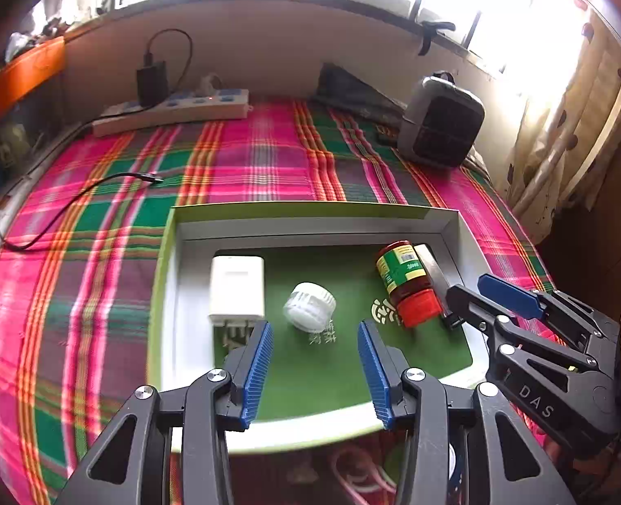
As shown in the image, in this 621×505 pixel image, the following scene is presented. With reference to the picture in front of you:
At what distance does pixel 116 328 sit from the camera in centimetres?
12.5

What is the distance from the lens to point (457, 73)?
1.193 ft

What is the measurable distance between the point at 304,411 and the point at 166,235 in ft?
0.436

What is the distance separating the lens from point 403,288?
15.9 centimetres

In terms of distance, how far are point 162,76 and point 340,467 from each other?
466 millimetres

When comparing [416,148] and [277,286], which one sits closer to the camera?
[277,286]

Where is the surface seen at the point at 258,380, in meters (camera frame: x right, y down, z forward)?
(-0.020, 0.048, 0.084)

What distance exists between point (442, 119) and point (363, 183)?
15.3 cm

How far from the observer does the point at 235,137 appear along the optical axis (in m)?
0.281

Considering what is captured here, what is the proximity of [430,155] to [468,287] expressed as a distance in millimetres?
206

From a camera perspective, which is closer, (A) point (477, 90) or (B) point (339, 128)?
(B) point (339, 128)

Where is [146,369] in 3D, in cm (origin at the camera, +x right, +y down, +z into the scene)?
(-10.0, 6.9, 11.7)

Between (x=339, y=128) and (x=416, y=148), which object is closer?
(x=416, y=148)

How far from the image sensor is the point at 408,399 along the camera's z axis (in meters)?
0.067

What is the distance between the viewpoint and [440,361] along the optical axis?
15.4cm

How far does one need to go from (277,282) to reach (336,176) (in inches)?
5.76

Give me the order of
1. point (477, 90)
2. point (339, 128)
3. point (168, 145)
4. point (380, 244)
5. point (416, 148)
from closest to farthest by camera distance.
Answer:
point (380, 244), point (168, 145), point (416, 148), point (339, 128), point (477, 90)

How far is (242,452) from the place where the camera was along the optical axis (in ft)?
0.255

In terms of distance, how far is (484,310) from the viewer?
119mm

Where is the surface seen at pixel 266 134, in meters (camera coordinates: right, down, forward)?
(-0.057, -0.154, 0.298)

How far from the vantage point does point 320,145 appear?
0.987ft

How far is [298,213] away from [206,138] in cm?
19.2

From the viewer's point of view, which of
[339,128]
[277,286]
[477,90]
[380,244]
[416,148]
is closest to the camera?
[277,286]
